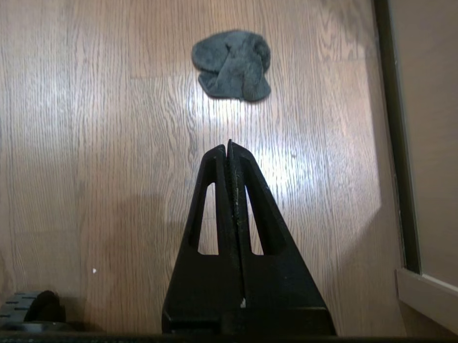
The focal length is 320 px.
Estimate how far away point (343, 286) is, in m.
0.601
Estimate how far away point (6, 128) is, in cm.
64.0
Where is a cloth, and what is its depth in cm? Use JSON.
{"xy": [232, 65], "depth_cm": 57.3}
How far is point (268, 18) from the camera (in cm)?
64.3
